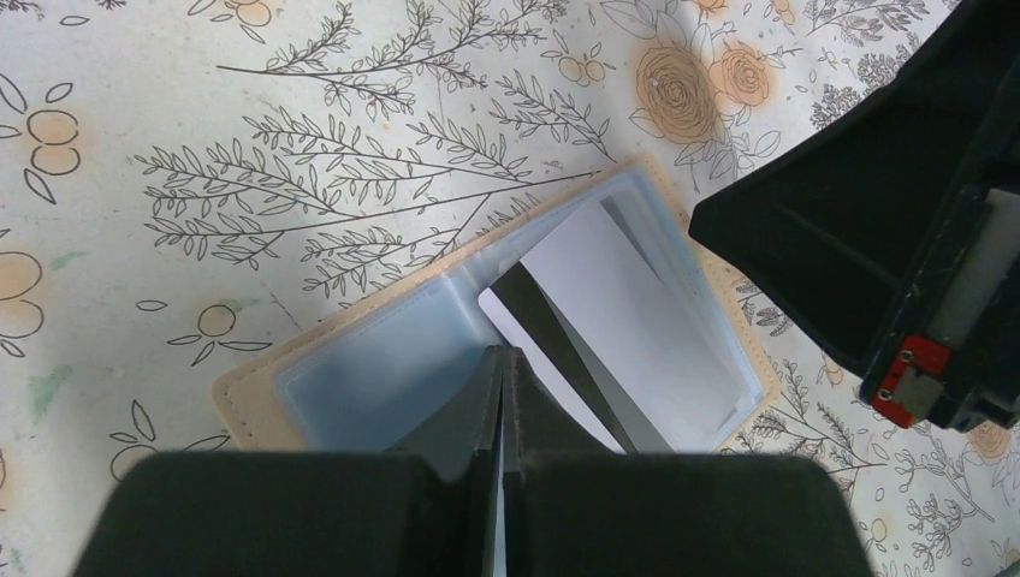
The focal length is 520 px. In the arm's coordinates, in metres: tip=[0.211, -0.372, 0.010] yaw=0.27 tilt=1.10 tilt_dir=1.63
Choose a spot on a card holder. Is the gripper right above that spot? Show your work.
Card holder: at (338, 391)
Spot straight below the gripper: (496, 360)
Error right in the picture: about -0.044 m
Error up in the picture: about -0.010 m
Picture right, in the arm's axes = (cos(yaw), sin(yaw)) = (cos(0.27), sin(0.27)) = (0.964, 0.267)
Picture up, in the arm's axes = (-sin(yaw), cos(yaw)) = (-0.267, 0.964)
Move = error right * picture right + error up * picture up = -0.044 * (0.964, 0.267) + (-0.010) * (-0.267, 0.964) = (-0.040, -0.021) m
Target = tip + move = (0.211, -0.372) + (-0.040, -0.021) = (0.171, -0.393) m
Length of the move = sqrt((-0.040)^2 + (-0.021)^2) = 0.045 m
Lined up (within 0.02 m)? 0.045 >= 0.02, so no
